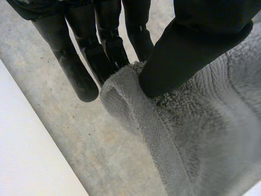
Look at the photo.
Compute the depth of the spot at pixel (11, 61) in camera coordinates.
68.6 cm.
Compute the depth of the spot at pixel (60, 67) in camera coordinates.
65.4 cm.
Compute the depth of the spot at pixel (29, 92) in camera coordinates.
65.0 cm.
Compute the depth of the spot at pixel (61, 138) in camera coordinates.
60.3 cm.
Compute the depth of the spot at pixel (141, 151) in camera coordinates.
56.3 cm.
